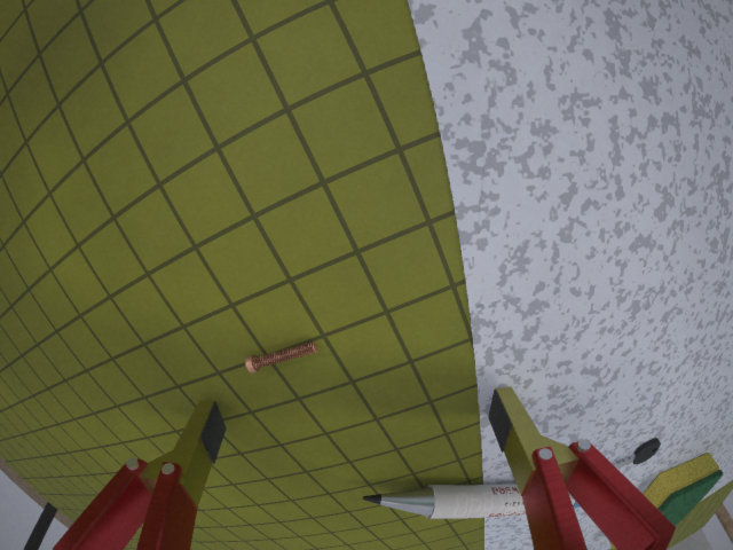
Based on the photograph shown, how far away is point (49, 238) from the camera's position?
10.4 centimetres

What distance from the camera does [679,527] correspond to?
28.1cm

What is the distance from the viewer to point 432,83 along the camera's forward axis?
0.287ft

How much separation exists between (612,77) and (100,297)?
0.625ft

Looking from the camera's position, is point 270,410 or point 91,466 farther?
point 91,466

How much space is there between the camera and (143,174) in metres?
0.10

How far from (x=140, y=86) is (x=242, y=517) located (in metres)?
0.22

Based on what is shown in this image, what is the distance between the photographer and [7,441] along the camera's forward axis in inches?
6.75

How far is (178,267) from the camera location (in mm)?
110

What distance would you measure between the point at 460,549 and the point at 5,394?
325 mm

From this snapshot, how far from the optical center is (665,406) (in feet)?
0.49

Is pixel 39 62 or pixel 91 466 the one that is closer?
pixel 39 62

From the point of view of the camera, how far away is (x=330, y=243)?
0.354ft

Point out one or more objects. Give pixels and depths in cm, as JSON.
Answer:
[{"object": "key", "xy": [640, 454], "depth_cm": 16.3}, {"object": "marker", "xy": [457, 501], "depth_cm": 14.9}, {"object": "bolt", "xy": [280, 355], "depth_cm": 12.0}, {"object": "sponge", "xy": [683, 487], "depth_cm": 16.7}]

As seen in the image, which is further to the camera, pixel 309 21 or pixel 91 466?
pixel 91 466

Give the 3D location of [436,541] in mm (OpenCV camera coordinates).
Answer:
(47, 176, 199)

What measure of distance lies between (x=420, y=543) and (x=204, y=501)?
0.14 meters

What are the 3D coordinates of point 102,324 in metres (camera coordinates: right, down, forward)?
(-0.105, 0.020, 0.120)
